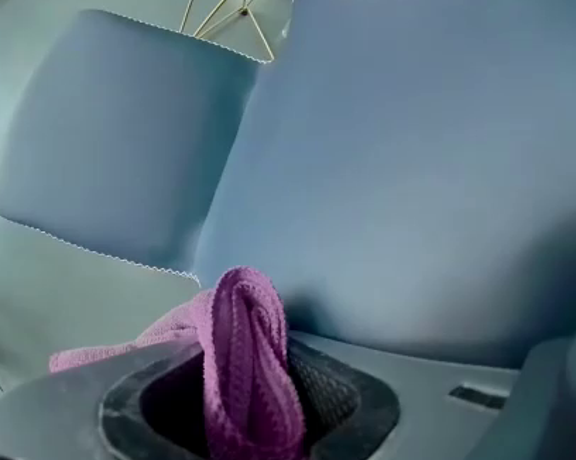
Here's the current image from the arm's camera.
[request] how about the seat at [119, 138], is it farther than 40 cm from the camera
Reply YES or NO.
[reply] NO
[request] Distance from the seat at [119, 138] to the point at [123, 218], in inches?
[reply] approx. 4.5 in
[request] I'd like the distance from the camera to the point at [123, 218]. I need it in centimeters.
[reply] approx. 24.2 cm
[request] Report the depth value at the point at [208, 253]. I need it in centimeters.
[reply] approx. 27.4 cm
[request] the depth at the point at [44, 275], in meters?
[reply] approx. 0.451 m
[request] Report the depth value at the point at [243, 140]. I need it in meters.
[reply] approx. 0.281 m
